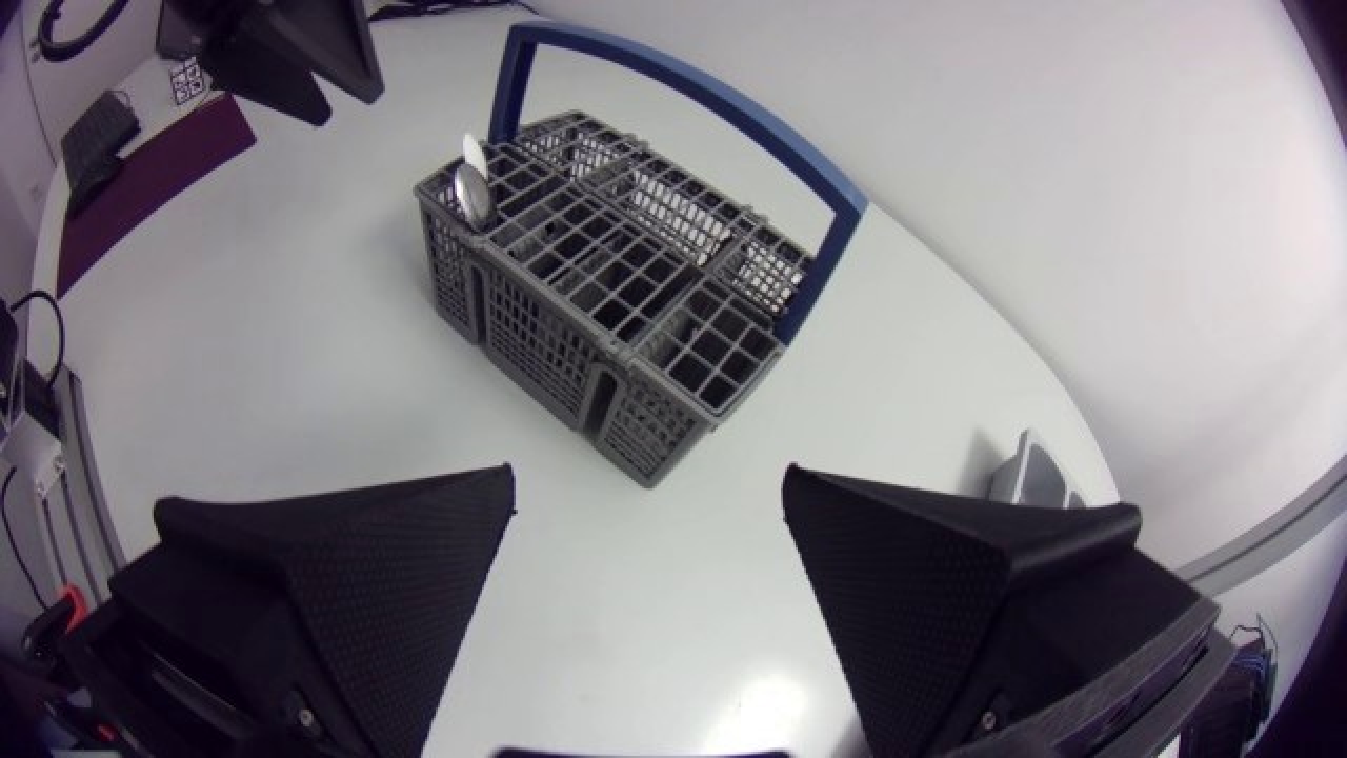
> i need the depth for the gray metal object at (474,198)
The gray metal object at (474,198) sits about 222 mm away.
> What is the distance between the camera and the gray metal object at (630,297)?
It's 248 mm away.
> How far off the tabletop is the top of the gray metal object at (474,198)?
Its top is 150 mm up.
